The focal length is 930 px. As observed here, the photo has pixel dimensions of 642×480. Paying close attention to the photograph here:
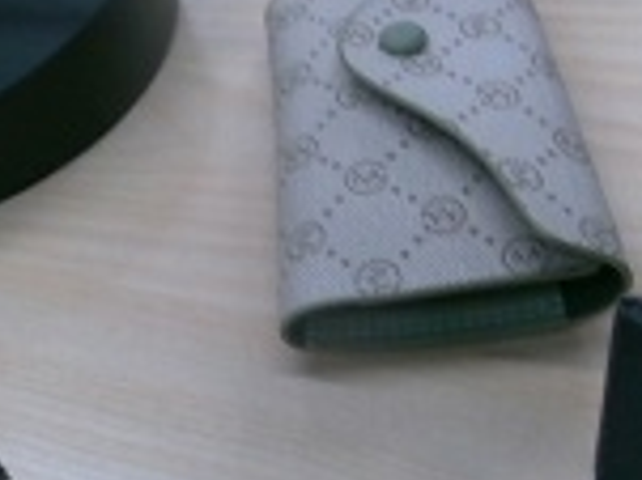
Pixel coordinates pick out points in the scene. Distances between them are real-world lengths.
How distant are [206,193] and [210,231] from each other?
0.013 metres

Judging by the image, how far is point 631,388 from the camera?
0.096 meters

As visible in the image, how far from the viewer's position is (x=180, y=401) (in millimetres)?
186

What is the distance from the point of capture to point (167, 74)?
0.837 ft

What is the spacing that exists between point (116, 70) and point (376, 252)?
0.096 metres

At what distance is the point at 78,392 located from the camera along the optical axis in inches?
7.45

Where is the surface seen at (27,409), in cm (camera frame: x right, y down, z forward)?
(-6.2, 3.6, 18.8)

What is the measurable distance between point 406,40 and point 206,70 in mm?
68

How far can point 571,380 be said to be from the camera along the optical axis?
0.181m

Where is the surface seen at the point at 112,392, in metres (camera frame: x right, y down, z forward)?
(-0.044, 0.032, 0.189)

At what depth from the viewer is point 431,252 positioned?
17.9 centimetres

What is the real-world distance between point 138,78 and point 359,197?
0.088m

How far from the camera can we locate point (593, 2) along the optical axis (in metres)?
0.254

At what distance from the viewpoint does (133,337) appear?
197 mm

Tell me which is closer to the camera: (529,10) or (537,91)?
(537,91)

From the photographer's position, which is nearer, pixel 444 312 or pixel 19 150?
pixel 444 312

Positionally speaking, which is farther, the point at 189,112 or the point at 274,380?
the point at 189,112

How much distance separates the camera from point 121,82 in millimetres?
240

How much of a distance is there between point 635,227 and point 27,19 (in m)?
0.182

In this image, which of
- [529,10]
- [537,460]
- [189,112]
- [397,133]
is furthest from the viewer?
[189,112]

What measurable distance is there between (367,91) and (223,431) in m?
0.080

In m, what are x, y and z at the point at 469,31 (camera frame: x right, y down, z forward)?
(0.032, -0.046, 0.213)

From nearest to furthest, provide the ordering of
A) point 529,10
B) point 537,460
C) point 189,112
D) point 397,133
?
point 537,460 < point 397,133 < point 529,10 < point 189,112
